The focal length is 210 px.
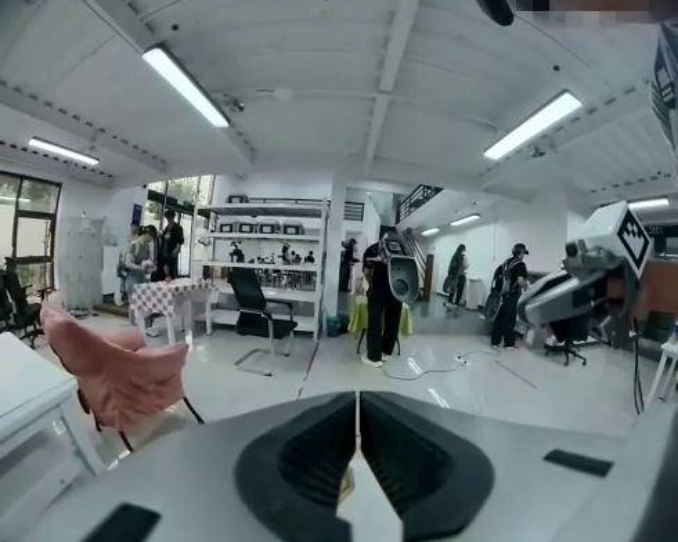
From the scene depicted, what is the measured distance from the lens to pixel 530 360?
1988 millimetres

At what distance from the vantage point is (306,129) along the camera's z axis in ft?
7.997

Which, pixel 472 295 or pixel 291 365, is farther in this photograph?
pixel 472 295

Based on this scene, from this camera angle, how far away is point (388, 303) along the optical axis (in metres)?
2.138

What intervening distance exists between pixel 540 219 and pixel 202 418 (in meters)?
5.041

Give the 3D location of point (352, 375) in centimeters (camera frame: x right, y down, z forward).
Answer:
(11.5, 99.6, 183.2)

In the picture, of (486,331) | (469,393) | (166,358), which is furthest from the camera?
(486,331)

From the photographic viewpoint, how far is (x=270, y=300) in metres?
2.218

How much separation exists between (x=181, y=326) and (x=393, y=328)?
296.8 cm

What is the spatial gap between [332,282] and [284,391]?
1795 millimetres

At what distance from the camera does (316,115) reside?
2.148m

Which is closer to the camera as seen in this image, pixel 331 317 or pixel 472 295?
pixel 331 317

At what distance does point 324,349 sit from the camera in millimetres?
2429

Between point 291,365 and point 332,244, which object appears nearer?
point 291,365

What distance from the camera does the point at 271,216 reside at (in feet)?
10.329

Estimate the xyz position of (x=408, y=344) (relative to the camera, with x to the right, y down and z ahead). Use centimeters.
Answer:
(94.9, 100.7, 262.4)

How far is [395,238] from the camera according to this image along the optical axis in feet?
6.713

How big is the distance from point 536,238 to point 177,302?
17.667 feet

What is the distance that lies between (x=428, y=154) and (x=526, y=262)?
2.623m

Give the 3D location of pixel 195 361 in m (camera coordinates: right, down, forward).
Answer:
(-1.482, 0.885, 1.803)

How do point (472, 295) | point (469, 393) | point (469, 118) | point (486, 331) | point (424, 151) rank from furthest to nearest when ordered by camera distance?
point (472, 295) > point (486, 331) > point (424, 151) > point (469, 118) > point (469, 393)

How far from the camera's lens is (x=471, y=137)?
81.00 inches

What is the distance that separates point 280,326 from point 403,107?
2567 mm
